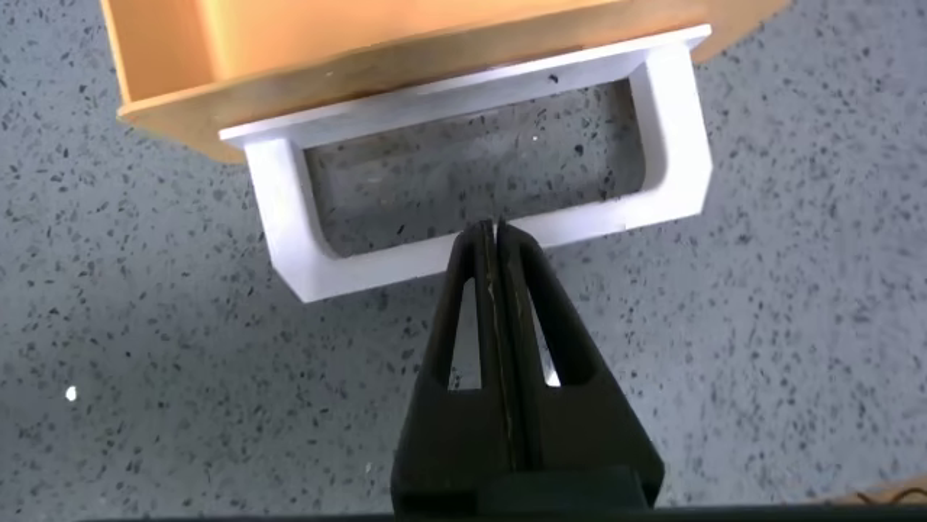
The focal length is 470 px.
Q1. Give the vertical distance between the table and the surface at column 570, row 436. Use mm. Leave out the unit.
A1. 113

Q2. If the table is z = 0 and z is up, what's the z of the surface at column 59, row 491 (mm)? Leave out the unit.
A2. 0

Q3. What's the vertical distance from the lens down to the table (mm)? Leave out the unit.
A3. 182

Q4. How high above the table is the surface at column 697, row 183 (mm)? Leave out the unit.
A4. 33

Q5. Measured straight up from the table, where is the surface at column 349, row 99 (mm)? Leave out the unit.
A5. 44

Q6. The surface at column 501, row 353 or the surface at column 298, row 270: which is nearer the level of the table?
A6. surface at column 298, row 270

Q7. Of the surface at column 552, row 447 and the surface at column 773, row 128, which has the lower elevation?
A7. surface at column 773, row 128

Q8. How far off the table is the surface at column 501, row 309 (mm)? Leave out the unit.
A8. 90

